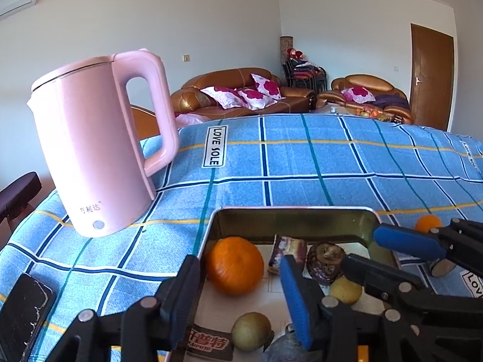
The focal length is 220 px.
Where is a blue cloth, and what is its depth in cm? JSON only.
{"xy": [400, 171], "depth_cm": 28.7}
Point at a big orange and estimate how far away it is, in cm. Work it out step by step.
Position in the image: (234, 263)
Edges: (212, 248), (258, 284)
Size in the image = √((258 − 212)² + (284 − 248)²) = 58 px
Physical size ≈ 4.4 cm
Distance from the camera = focal length × physical size ÷ size in the image = 220 × 4.4 ÷ 58 = 16.7 cm
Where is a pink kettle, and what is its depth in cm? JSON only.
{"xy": [99, 168], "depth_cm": 21.3}
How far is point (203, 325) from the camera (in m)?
0.144
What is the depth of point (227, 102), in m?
2.052
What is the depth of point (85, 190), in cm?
21.3
